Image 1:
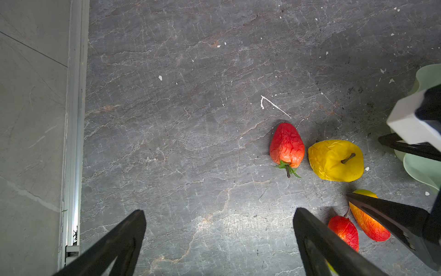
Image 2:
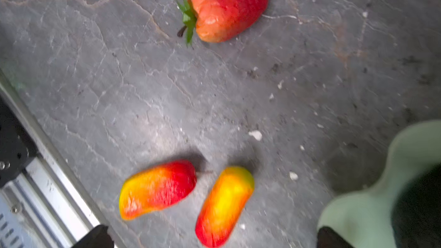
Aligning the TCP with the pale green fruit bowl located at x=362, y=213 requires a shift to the right.
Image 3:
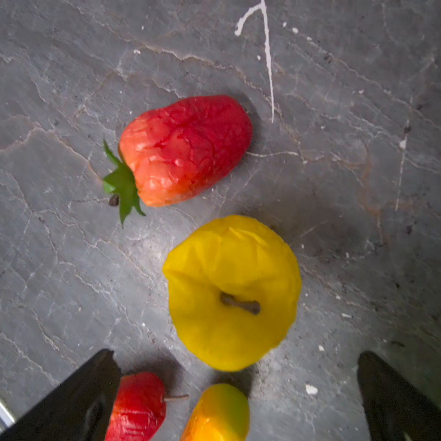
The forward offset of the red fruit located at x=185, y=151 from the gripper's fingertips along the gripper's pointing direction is 6 centimeters.
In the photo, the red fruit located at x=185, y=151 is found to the left of the gripper.
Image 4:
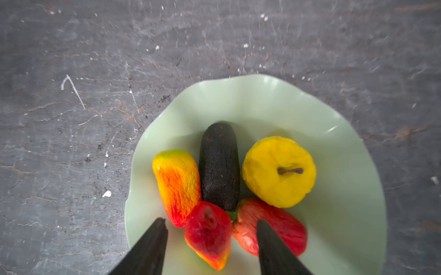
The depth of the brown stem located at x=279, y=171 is 14 centimeters.
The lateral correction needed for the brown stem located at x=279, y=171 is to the right.
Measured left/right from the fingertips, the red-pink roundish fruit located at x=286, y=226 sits 7 centimeters right.
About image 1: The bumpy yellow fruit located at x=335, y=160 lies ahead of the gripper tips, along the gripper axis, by 12 centimeters.
